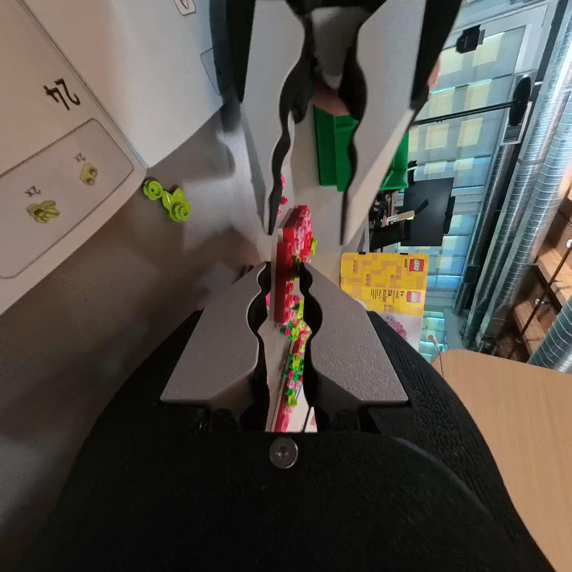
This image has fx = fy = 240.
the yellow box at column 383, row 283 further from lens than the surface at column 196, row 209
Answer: Yes
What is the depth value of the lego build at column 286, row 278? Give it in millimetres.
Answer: 134 mm
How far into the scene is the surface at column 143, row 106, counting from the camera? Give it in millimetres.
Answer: 96 mm
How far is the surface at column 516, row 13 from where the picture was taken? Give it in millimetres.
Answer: 3703 mm
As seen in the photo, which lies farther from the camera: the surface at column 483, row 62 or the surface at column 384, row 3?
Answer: The surface at column 483, row 62
